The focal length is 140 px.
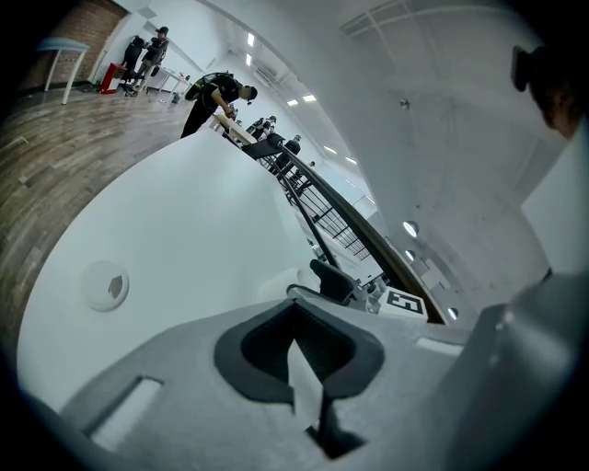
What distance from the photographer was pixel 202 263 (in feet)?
0.62

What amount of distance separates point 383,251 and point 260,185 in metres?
0.61

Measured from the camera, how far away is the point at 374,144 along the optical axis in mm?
2660

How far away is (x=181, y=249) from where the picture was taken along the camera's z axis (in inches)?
6.81

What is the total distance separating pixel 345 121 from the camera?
2.38 metres

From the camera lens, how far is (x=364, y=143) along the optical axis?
272.4 cm

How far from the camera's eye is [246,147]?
1.55 metres

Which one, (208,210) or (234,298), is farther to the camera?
(208,210)

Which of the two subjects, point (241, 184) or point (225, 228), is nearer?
point (225, 228)

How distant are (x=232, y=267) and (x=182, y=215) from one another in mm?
129

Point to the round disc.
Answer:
(107, 285)

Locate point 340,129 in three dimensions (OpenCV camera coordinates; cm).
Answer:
(105.8, -227.5, 255.9)

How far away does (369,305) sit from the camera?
17.2cm

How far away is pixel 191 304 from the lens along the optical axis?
13.8 centimetres

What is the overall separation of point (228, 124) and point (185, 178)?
172.1cm

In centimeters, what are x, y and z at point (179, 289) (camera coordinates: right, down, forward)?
(-14.1, 7.1, 13.8)

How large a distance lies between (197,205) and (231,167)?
1.132ft

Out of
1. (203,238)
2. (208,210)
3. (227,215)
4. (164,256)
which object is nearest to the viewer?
(164,256)
